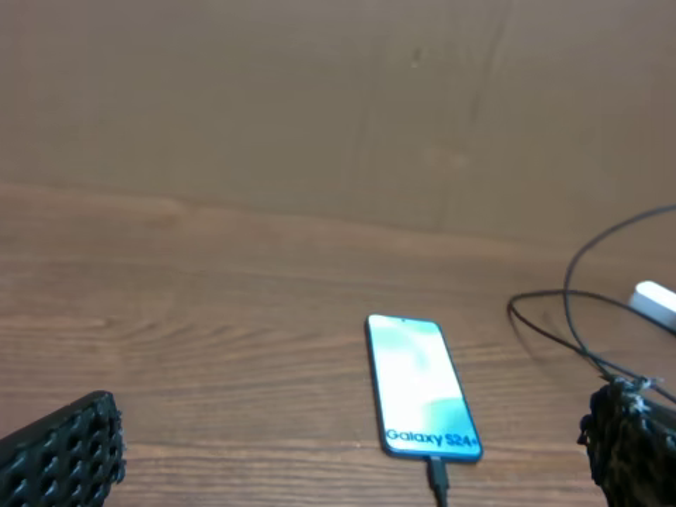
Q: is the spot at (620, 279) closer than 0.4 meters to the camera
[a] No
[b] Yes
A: a
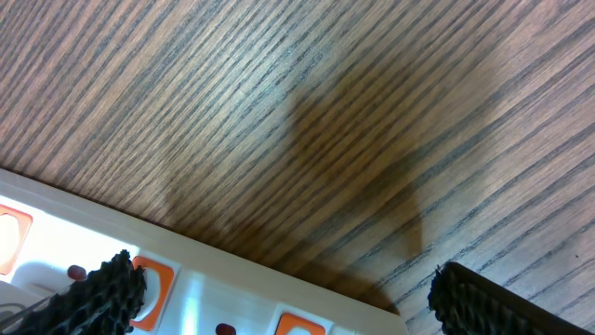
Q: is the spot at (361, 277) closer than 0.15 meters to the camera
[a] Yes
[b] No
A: a
